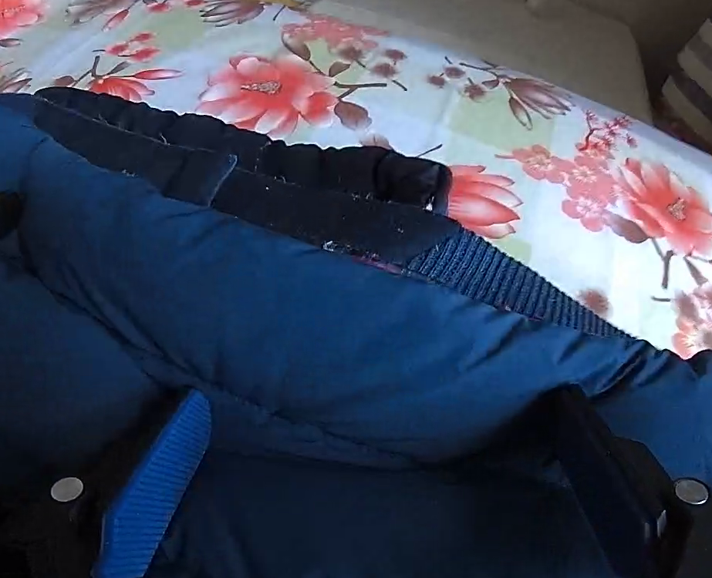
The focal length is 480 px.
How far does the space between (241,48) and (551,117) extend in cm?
19.0

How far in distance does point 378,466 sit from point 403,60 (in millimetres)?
238

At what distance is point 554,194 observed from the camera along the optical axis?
0.697 feet

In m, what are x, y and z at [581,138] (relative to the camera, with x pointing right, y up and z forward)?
(0.129, 0.086, 0.241)

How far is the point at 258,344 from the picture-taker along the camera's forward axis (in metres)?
0.103

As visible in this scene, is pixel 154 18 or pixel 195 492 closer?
pixel 195 492

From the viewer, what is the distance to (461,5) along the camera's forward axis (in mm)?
637

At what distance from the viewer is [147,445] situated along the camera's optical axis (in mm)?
85

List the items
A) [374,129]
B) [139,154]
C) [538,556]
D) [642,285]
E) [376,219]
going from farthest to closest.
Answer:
[374,129], [642,285], [139,154], [376,219], [538,556]

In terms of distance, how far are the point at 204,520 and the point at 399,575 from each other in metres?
0.046

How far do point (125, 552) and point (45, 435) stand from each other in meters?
0.044

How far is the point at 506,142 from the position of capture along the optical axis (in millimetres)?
229

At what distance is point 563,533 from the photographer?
93 millimetres

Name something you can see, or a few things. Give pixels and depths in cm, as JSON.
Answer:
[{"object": "floral bedsheet", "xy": [531, 130], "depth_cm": 23.8}, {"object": "puffy blue jacket", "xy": [300, 315], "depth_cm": 10.3}, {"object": "ribbed hem", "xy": [516, 284], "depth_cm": 12.2}]

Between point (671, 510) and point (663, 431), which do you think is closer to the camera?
point (671, 510)

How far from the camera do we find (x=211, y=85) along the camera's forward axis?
234mm

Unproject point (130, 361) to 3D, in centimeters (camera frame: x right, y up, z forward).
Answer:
(-5.6, -1.8, 10.7)

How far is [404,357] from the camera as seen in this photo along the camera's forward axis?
0.101 metres
